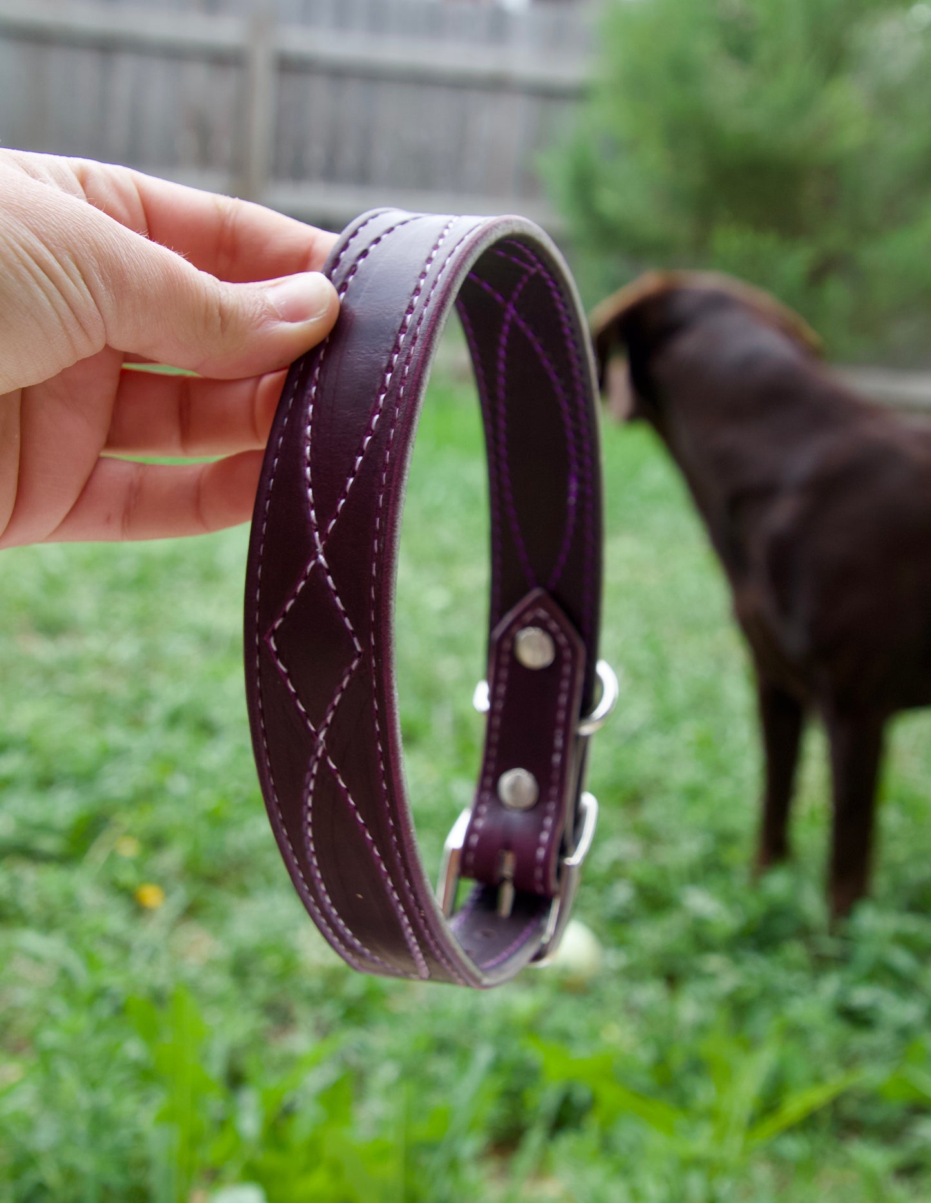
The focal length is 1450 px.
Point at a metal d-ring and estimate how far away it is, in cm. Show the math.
Pixel: (586, 720)
Edge pixels: (471, 702), (617, 698)
Apparent span = sqrt((617 - 471)**2 + (702 - 698)**2) = 146 px
Physical span ~ 3.3 cm
Depth = focal length * physical span / apparent span = 1450 * 3.3 / 146 = 32.8 cm
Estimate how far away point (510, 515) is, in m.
0.33
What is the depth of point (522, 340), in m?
0.31
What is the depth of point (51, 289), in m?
0.26
